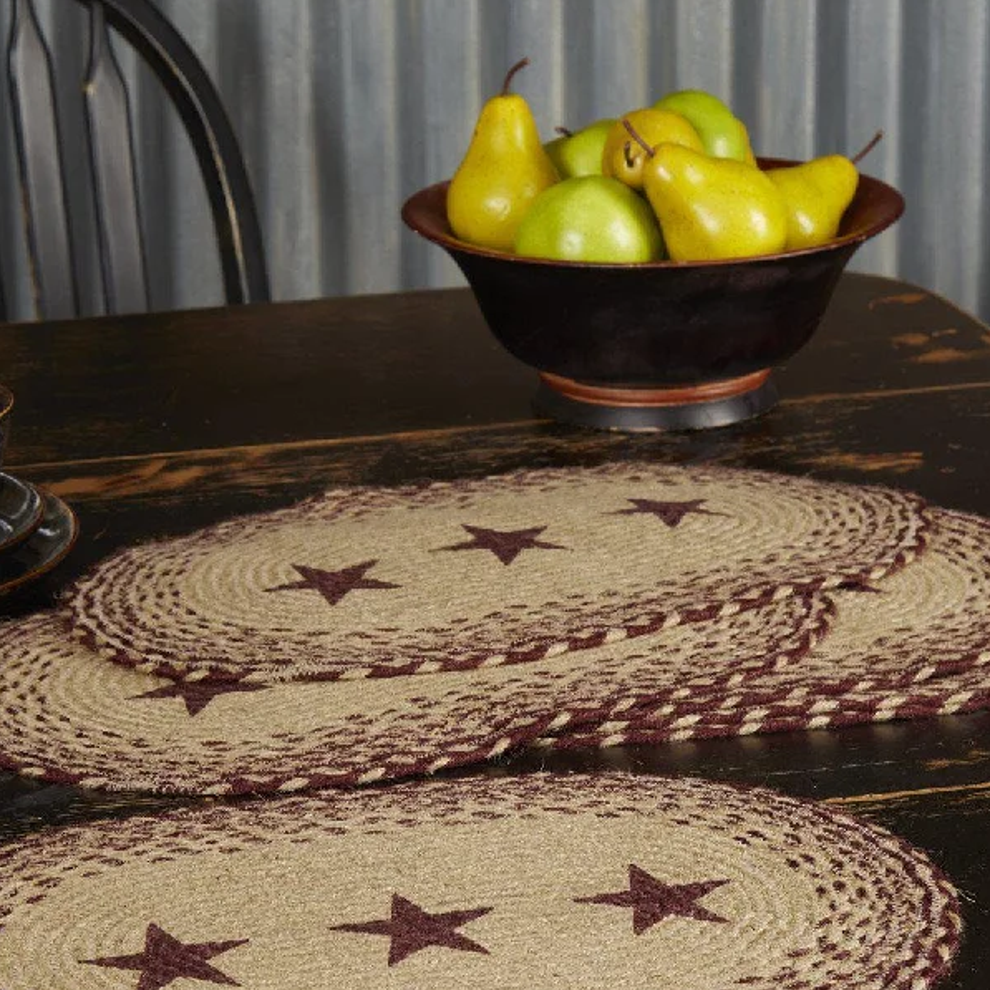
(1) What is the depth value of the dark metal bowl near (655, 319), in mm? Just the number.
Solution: 1625
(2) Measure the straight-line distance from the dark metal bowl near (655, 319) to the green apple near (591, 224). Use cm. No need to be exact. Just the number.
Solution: 6
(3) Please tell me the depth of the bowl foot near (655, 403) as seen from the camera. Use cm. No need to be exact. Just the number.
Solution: 168
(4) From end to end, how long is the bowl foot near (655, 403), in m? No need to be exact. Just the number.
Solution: 0.14
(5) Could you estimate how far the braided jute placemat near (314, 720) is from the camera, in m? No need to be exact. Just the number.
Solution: 1.32
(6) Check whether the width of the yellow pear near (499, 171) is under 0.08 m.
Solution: Yes.
